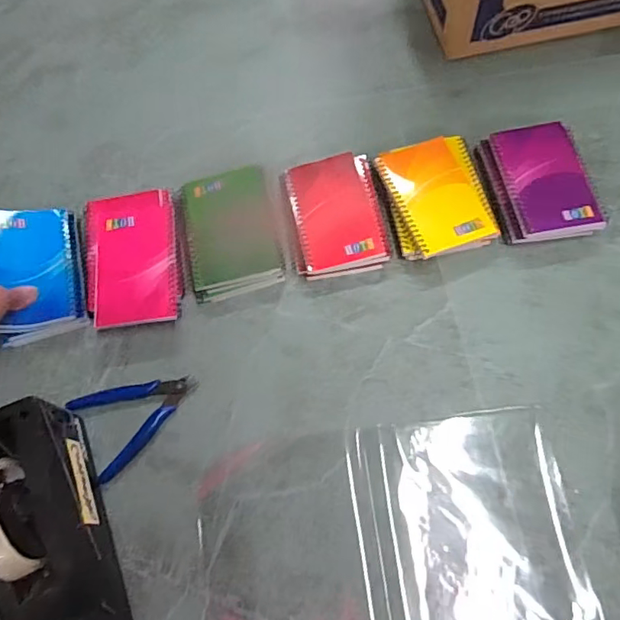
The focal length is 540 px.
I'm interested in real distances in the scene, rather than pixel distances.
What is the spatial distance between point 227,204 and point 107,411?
24.8cm

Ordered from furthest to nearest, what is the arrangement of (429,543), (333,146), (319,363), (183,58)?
(183,58), (333,146), (319,363), (429,543)

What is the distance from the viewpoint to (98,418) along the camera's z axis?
52.2cm

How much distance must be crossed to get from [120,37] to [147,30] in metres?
0.039

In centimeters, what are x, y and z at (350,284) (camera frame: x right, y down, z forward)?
(4.2, -2.7, 55.9)

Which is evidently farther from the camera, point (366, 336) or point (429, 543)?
point (366, 336)

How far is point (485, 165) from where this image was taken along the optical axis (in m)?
0.589

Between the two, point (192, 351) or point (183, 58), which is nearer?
point (192, 351)

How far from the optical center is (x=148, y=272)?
553 millimetres

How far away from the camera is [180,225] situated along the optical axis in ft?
1.880

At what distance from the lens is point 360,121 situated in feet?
2.092

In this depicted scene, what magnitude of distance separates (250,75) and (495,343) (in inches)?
17.84

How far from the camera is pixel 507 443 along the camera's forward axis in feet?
1.594

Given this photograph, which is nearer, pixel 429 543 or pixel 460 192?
pixel 429 543

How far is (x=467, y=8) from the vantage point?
2.008 feet

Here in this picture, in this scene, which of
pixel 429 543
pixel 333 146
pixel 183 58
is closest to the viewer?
pixel 429 543

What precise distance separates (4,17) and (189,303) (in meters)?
0.546

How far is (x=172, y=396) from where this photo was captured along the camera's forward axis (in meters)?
0.527

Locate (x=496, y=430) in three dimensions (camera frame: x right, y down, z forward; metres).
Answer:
(0.171, 0.110, 0.492)

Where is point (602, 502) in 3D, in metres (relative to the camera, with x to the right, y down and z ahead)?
(0.256, 0.168, 0.470)

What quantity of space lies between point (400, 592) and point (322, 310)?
0.869 feet

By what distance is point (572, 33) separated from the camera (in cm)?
66.7

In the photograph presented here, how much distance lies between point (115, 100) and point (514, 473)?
2.076 feet
